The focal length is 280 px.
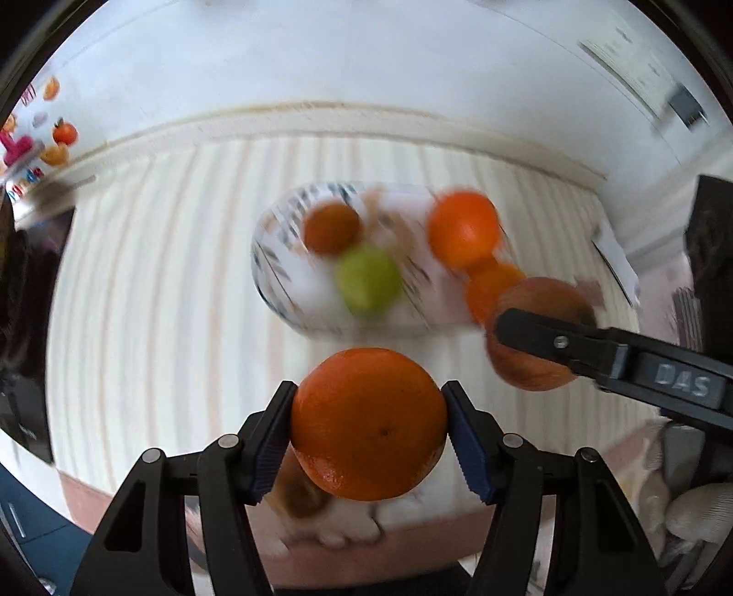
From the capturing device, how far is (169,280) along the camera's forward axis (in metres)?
0.258

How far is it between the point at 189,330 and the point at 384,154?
32.8 cm

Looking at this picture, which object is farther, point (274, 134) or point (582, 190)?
point (582, 190)

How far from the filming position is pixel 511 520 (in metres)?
0.043

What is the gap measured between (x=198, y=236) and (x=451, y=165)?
1.159 ft

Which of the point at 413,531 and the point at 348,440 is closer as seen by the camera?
the point at 348,440

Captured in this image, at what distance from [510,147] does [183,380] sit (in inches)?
21.97

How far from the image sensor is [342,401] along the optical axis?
0.087 metres

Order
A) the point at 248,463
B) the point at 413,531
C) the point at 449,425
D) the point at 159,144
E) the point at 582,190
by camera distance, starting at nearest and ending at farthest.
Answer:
the point at 248,463
the point at 449,425
the point at 413,531
the point at 159,144
the point at 582,190

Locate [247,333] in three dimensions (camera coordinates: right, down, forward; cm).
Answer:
(-11.9, 2.2, 26.1)

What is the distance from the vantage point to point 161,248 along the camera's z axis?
264 millimetres

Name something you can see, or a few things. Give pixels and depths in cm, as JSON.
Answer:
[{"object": "green apple", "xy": [369, 280], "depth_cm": 23.6}, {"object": "striped tablecloth", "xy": [161, 275], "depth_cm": 25.7}, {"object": "cat-shaped mat", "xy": [339, 523], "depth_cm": 22.6}, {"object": "brownish fruit", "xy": [331, 227], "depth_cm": 24.3}, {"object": "patterned plate", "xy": [280, 294], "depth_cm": 25.2}]

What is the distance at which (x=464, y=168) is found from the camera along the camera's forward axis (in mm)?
364

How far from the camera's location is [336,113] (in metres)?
0.305

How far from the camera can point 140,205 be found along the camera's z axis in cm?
27.0

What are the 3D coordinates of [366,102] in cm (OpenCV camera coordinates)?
(-0.2, -28.0, 30.2)

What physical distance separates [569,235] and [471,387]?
32.4 cm

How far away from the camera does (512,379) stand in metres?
0.150
